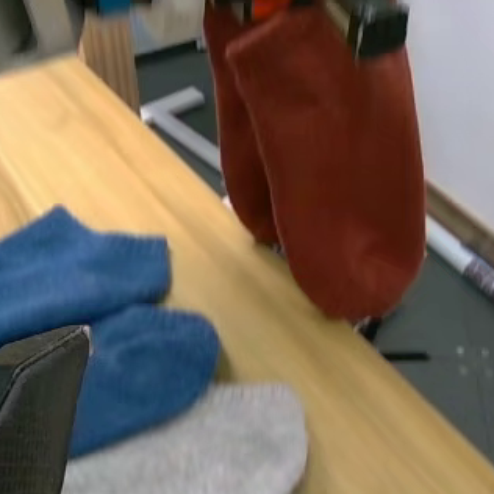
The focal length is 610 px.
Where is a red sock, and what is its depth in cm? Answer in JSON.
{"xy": [333, 118], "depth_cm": 26.5}
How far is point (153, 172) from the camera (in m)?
0.427
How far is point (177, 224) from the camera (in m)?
0.388
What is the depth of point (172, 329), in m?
0.307
